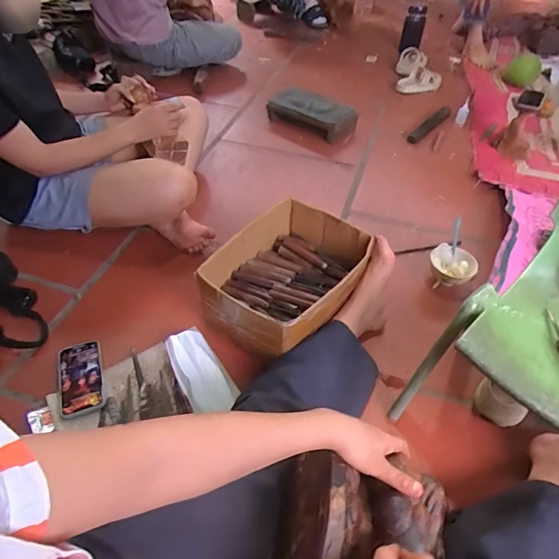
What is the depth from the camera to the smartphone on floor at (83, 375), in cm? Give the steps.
Edge pixels: (79, 343), (83, 414)
Actual size across the line of sight ≈ 13.6 cm
Apparent size = sqrt((83 - 79)^2 + (414 - 343)^2) = 71 px
Focal length ≈ 430 px
Depth = focal length * actual size / apparent size = 430 * 13.6 / 71 = 82.4 cm
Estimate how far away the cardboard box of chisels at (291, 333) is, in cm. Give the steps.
Edge pixels: (217, 330), (348, 222)
Actual size across the line of sight ≈ 35.0 cm
Apparent size = sqrt((348 - 217)^2 + (330 - 222)^2) = 170 px
Depth = focal length * actual size / apparent size = 430 * 35.0 / 170 = 88.5 cm
